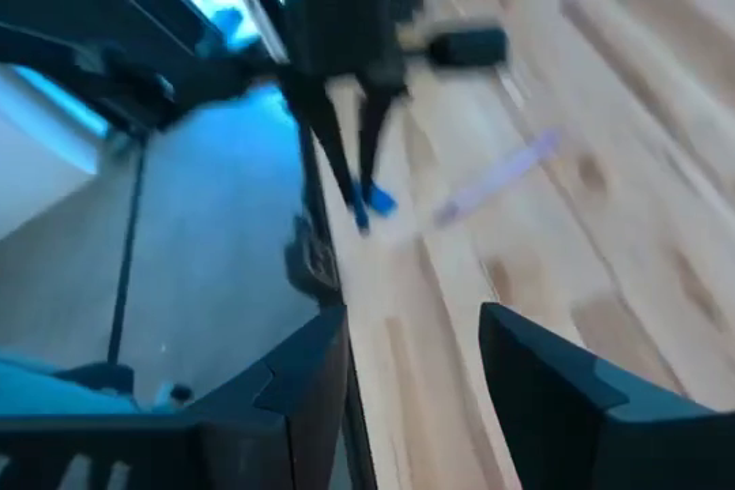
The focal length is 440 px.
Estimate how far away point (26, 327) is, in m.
2.374
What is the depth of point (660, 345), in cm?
29.5
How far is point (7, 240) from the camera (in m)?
3.005
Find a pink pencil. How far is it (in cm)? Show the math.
Location: (519, 162)
Edges: (436, 221), (558, 134)
Apparent span = sqrt((558 - 436)^2 + (221 - 134)^2) = 150 px
Physical span ≈ 13.7 cm
Depth = focal length * physical span / apparent span = 440 * 13.7 / 150 = 40.2 cm
